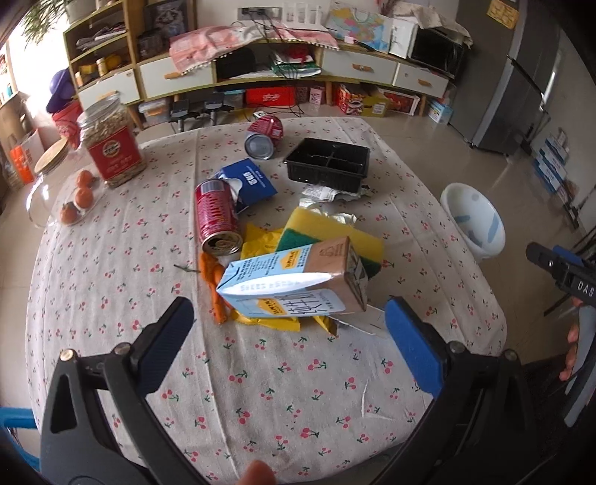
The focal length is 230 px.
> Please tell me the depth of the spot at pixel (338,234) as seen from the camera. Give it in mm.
approximately 180 millimeters
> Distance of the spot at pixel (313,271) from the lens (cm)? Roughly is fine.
approximately 14 centimeters
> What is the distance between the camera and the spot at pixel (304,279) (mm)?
approximately 146 millimeters
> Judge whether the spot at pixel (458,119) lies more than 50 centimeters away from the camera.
yes
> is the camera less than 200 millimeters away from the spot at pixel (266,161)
no
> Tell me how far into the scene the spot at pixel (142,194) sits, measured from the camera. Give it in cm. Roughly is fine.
approximately 32 centimeters
